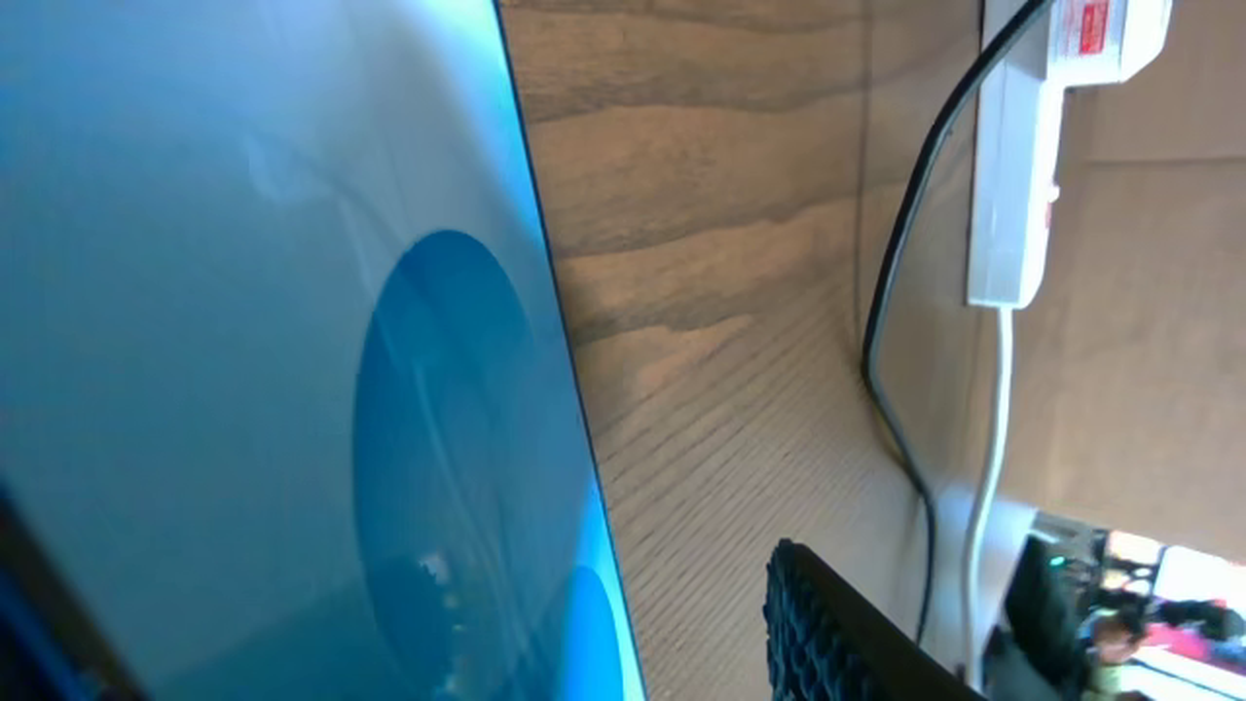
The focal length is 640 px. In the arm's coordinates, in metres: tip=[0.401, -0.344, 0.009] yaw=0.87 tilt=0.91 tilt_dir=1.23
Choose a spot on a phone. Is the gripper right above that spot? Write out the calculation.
Phone: pixel (304, 518)
Spot straight below the gripper: (535, 537)
Error right in the picture ≈ -0.037 m
Error up in the picture ≈ 0.016 m
Picture right, in the arm's axes = (cos(yaw), sin(yaw)) = (cos(0.87), sin(0.87)) = (0.645, 0.764)
Picture up, in the arm's axes = (-sin(yaw), cos(yaw)) = (-0.764, 0.645)
Move = error right × picture right + error up × picture up = -0.037 × (0.645, 0.764) + 0.016 × (-0.764, 0.645) = (-0.036, -0.018) m
Goal = tip + move = (0.401, -0.344) + (-0.036, -0.018) = (0.365, -0.362) m
Distance to move = √((-0.036)² + (-0.018)²) = 0.040 m
Lined up (within 0.02 m)? 0.040 ≥ 0.02, so no
